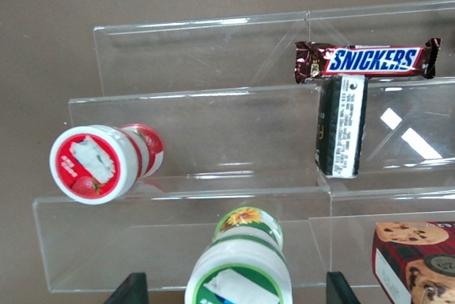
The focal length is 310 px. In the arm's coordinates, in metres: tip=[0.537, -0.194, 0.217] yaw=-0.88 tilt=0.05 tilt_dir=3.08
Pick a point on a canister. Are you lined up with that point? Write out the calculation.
Canister: at (239, 290)
Where the gripper would land: (238, 275)
Error right in the picture ≈ 0.002 m
Error up in the picture ≈ -0.004 m
Picture right, in the arm's axes = (cos(yaw), sin(yaw)) = (cos(-0.88), sin(-0.88)) = (0.637, -0.771)
Picture up, in the arm's axes = (-sin(yaw), cos(yaw)) = (0.771, 0.637)
Move = error right · picture right + error up · picture up = 0.002 · (0.637, -0.771) + (-0.004) · (0.771, 0.637) = (-0.002, -0.004) m
Target = tip + move = (0.537, -0.194) + (-0.002, -0.004) = (0.535, -0.198) m
Distance to move = √((-0.002)² + (-0.004)²) = 0.004 m
Lined up (within 0.02 m)? 0.004 < 0.02, so yes
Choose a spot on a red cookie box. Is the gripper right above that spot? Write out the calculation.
Red cookie box: at (444, 277)
Where the gripper would land: (238, 275)
Error right in the picture ≈ 0.106 m
Error up in the picture ≈ -0.004 m
Picture right, in the arm's axes = (cos(yaw), sin(yaw)) = (cos(-0.88), sin(-0.88)) = (0.637, -0.771)
Picture up, in the arm's axes = (-sin(yaw), cos(yaw)) = (0.771, 0.637)
Move = error right · picture right + error up · picture up = 0.106 · (0.637, -0.771) + (-0.004) · (0.771, 0.637) = (0.064, -0.084) m
Target = tip + move = (0.537, -0.194) + (0.064, -0.084) = (0.601, -0.278) m
Distance to move = √(0.064² + (-0.084)²) = 0.106 m
Lined up (within 0.02 m)? 0.106 ≥ 0.02, so no
